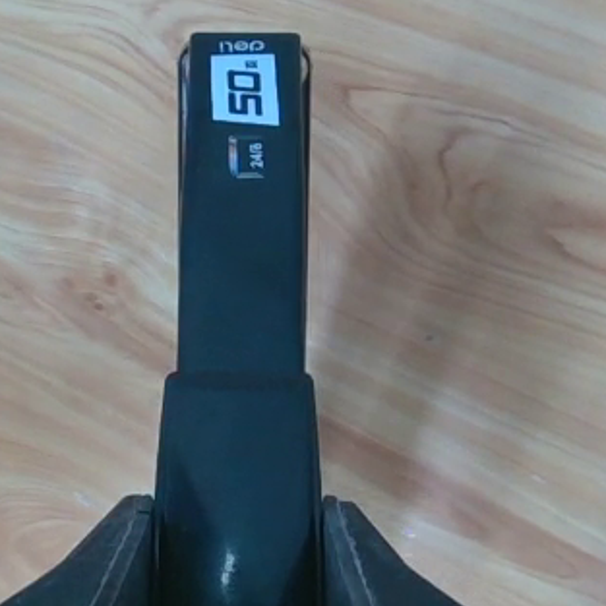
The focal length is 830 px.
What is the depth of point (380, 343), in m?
0.280
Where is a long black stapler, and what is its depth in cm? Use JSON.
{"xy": [242, 349], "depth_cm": 15.2}
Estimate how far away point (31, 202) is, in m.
0.333
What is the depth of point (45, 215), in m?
0.331
